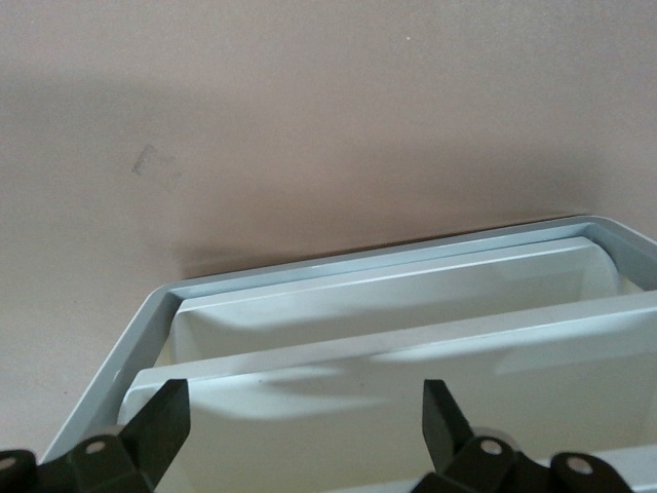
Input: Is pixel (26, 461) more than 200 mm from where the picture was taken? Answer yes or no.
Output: no
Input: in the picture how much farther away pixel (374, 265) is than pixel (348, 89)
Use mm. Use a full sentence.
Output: The camera's distance to pixel (374, 265) is greater than its distance to pixel (348, 89) by 32 mm.
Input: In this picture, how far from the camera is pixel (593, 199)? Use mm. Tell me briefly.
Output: The distance from the camera to pixel (593, 199) is 245 mm.
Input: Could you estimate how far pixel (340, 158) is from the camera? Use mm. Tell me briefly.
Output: The distance from the camera to pixel (340, 158) is 227 mm.
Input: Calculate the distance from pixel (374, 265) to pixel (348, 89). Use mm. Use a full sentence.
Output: Pixel (348, 89) lies at a distance from pixel (374, 265) of about 101 mm.
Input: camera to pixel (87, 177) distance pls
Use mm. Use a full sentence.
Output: The distance from the camera to pixel (87, 177) comes out to 227 mm.
